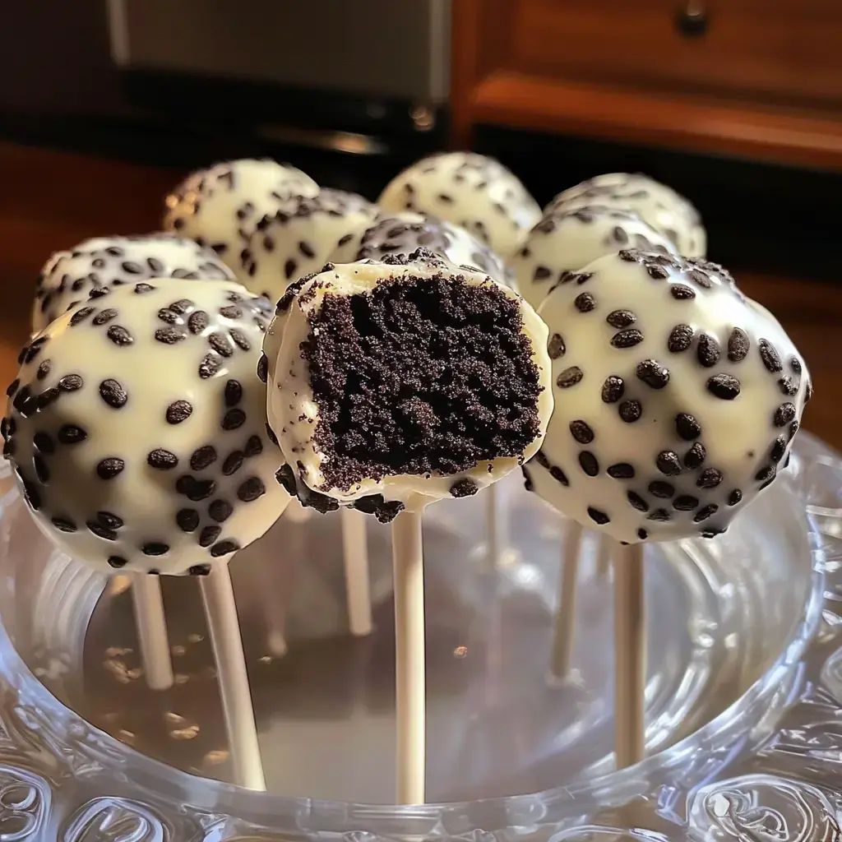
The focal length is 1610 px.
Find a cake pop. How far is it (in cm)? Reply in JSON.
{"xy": [406, 418], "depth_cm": 21.6}
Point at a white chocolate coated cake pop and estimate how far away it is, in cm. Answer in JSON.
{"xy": [149, 427], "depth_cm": 22.8}
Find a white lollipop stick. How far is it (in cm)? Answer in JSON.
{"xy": [409, 658], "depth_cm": 25.2}
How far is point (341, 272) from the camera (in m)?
0.215
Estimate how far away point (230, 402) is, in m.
0.231
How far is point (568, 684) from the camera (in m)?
0.312
